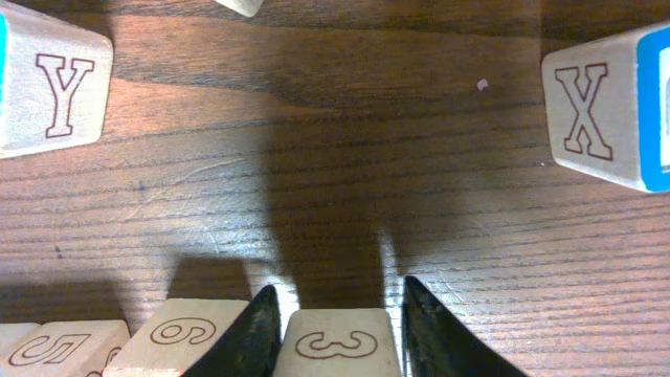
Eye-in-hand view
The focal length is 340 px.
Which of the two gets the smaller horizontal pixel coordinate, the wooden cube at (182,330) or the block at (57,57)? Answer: the block
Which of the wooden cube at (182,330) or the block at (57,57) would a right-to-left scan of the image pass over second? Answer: the block
